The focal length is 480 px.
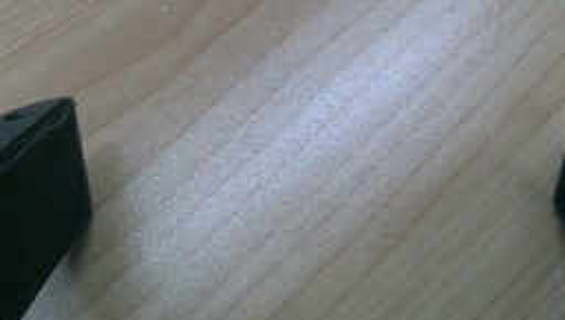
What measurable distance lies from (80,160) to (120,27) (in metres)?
0.042

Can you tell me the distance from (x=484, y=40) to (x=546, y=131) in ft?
0.081

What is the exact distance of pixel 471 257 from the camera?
9.3cm

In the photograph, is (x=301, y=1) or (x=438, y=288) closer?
(x=438, y=288)

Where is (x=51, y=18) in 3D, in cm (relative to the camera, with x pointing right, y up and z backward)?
(-5.4, 3.3, -11.0)

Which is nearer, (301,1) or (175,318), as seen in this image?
(175,318)

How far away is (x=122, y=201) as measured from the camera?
96mm

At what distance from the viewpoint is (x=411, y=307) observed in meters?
0.090

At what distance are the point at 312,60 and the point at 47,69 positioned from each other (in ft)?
0.194

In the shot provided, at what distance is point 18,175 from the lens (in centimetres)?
6.6

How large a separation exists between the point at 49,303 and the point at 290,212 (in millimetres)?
47

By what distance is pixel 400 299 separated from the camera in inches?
3.57

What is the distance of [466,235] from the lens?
0.094 meters

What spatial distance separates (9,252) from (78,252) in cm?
2.8

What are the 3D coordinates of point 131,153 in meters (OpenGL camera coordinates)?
(-0.031, 0.002, -0.099)

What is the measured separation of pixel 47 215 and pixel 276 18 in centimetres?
6.5

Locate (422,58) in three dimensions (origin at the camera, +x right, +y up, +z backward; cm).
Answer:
(3.2, 2.3, -10.7)

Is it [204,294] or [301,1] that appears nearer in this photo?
[204,294]

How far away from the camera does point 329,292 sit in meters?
0.091

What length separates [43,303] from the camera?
90 mm

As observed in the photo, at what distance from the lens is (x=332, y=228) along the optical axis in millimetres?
95
